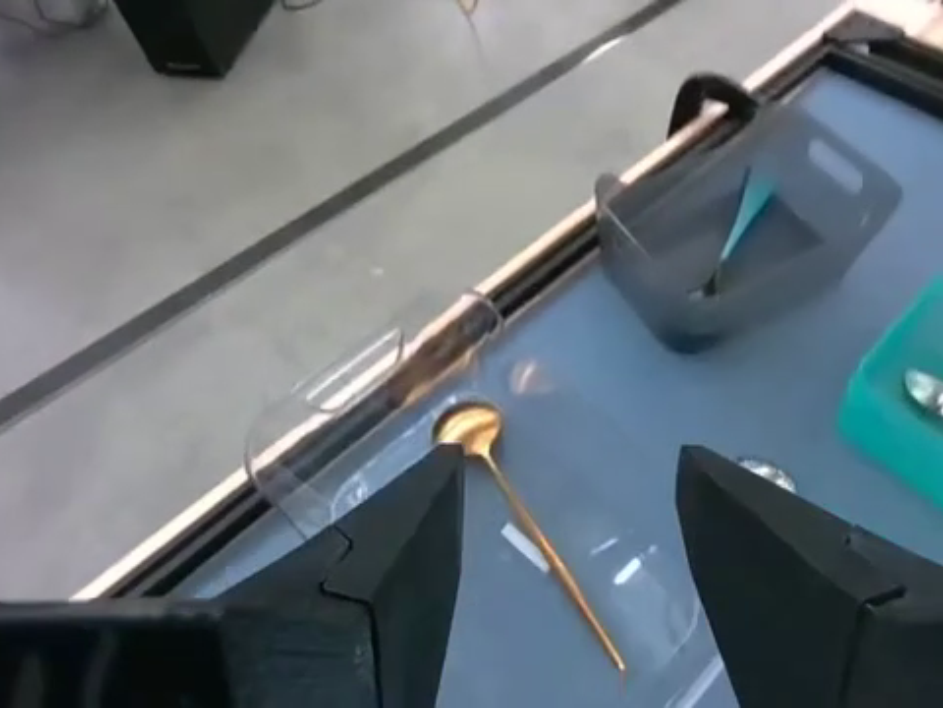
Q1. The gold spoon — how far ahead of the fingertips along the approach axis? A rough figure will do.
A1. Approximately 31 cm

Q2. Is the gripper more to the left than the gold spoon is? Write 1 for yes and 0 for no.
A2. 0

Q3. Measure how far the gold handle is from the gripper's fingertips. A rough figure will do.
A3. Approximately 33 cm

